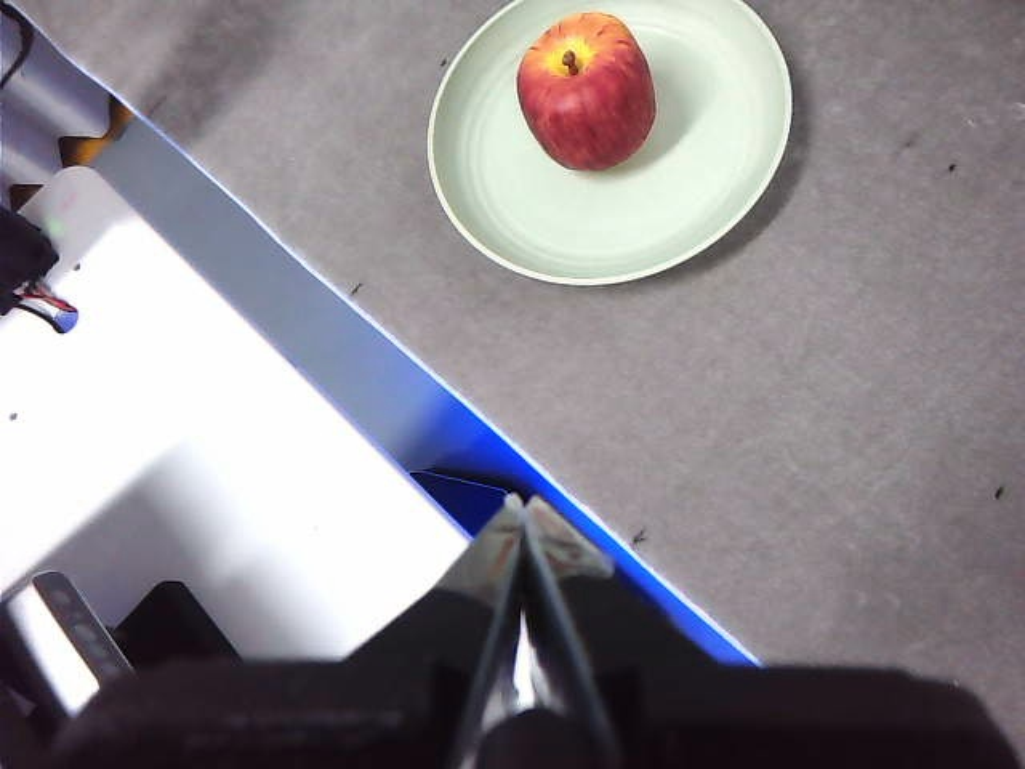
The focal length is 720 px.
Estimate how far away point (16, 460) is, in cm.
45.3
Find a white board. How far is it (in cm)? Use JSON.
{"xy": [192, 433], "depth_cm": 42.8}
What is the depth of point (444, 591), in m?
0.095
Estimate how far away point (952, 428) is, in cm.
34.0
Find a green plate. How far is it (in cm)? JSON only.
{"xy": [673, 209], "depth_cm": 39.7}
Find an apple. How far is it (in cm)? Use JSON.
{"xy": [585, 88], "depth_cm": 35.8}
